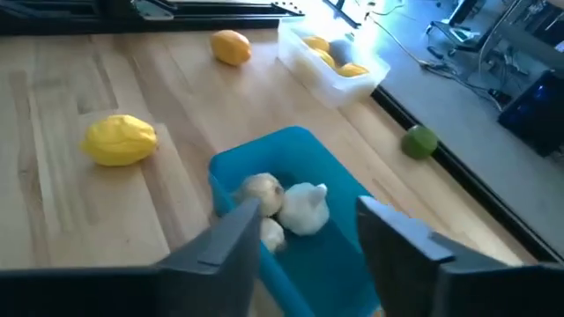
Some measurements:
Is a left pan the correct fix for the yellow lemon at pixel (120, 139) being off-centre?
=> yes
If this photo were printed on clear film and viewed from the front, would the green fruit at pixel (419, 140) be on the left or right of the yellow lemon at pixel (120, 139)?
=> right
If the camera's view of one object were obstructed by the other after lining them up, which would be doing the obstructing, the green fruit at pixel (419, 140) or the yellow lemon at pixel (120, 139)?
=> the yellow lemon
